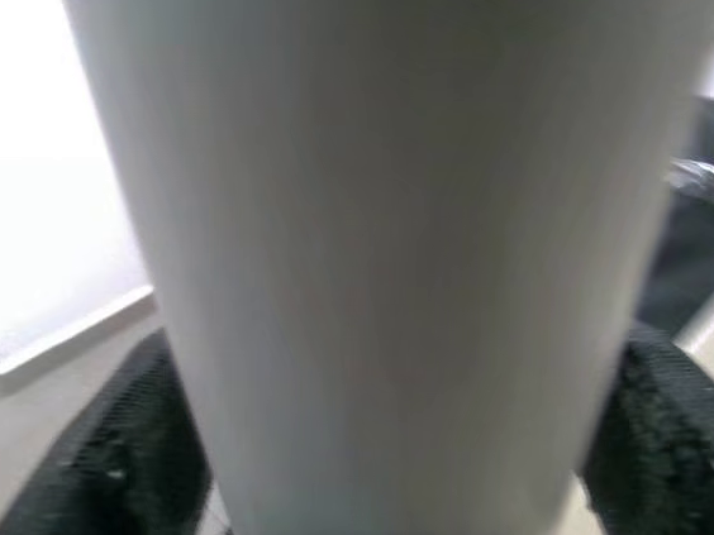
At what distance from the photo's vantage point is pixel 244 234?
0.057 metres

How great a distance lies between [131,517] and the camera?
0.061 m

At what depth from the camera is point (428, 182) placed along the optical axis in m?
0.051

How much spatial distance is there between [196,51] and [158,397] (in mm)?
42

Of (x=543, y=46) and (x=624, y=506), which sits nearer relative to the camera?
(x=543, y=46)

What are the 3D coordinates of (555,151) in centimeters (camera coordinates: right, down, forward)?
(1.8, -1.1, 4.8)

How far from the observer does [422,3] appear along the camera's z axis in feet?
0.150

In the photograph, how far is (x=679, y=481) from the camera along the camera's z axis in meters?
0.059

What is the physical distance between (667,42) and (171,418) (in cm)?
6.6

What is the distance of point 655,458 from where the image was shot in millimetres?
61

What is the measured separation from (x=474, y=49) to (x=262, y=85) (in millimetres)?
21

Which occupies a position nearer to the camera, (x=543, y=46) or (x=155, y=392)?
(x=543, y=46)

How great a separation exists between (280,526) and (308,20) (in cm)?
5.8

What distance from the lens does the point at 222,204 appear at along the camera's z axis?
58 mm

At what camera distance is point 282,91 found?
2.06 inches

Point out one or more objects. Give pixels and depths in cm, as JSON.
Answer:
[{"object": "leg", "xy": [385, 268], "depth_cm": 5.3}]

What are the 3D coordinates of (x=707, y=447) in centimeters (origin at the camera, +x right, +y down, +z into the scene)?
(3.8, 2.0, 5.7)
